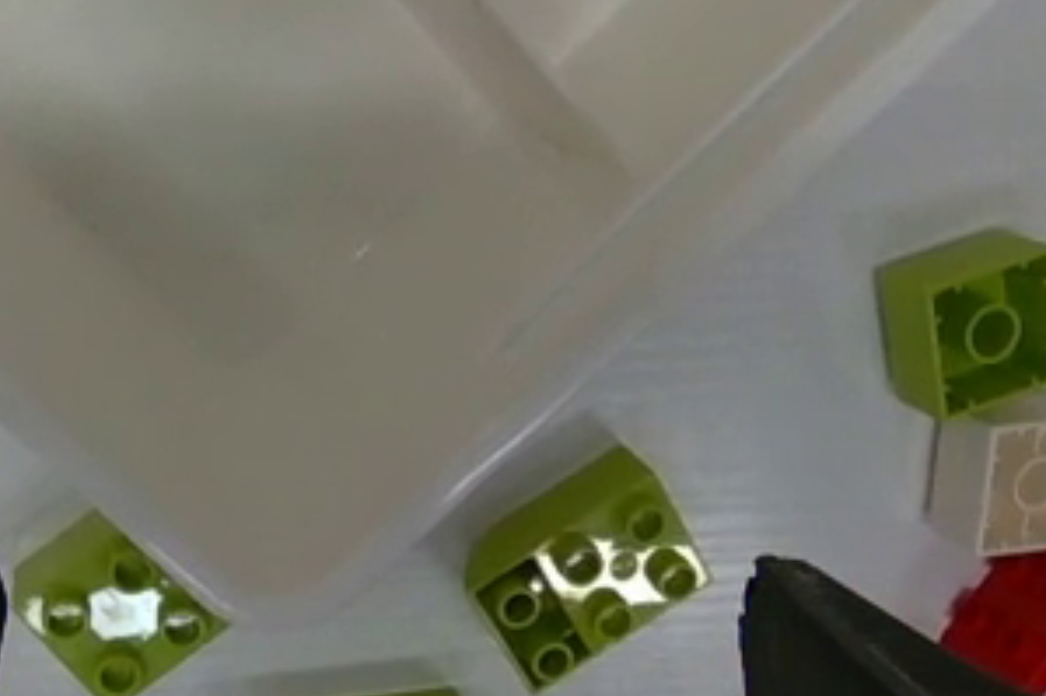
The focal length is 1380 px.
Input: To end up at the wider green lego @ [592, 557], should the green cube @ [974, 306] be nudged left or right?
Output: left
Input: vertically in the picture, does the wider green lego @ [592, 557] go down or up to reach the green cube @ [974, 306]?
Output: up
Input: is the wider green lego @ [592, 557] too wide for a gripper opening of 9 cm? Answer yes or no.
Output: No.
